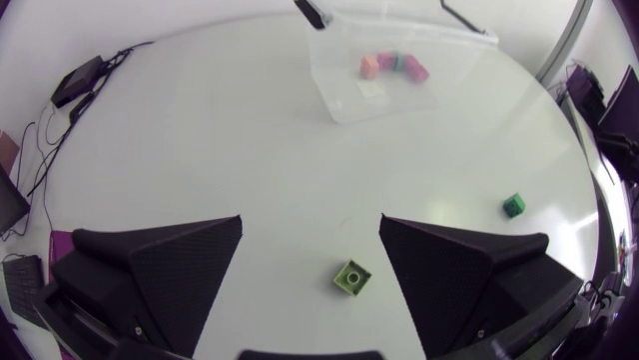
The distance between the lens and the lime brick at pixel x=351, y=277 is 22.1 centimetres.
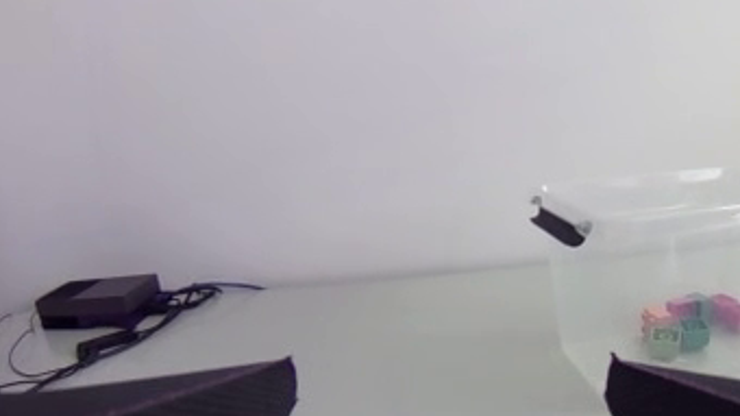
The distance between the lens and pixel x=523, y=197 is 76.0 centimetres.
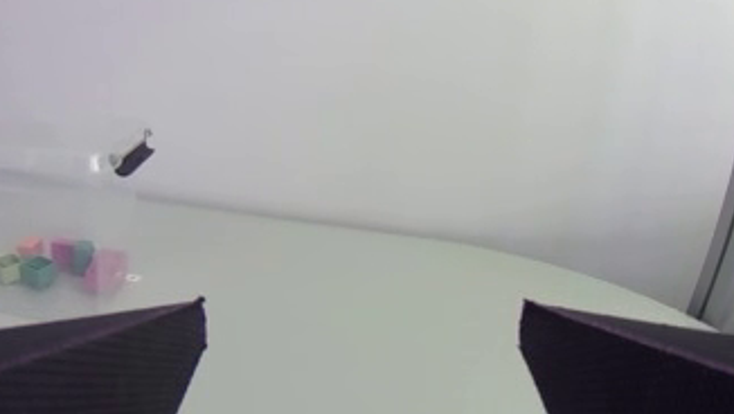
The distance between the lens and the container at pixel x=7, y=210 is 37.5 centimetres.
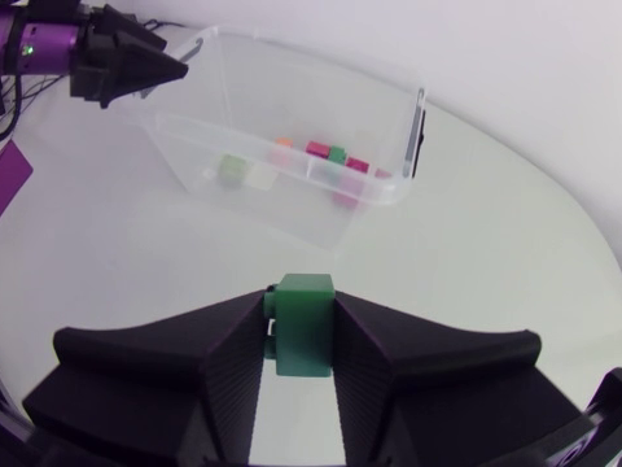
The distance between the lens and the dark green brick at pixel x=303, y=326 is 9.2 centimetres.
